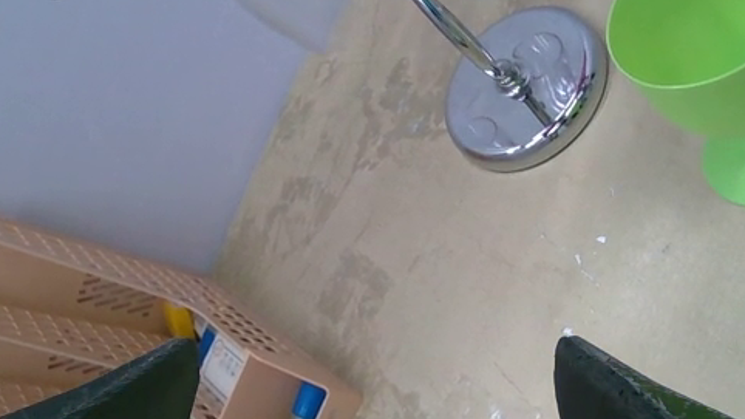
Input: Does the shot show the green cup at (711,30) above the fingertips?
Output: Yes.
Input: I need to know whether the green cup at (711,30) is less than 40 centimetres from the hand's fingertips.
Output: Yes.
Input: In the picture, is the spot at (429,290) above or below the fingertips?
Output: Above.
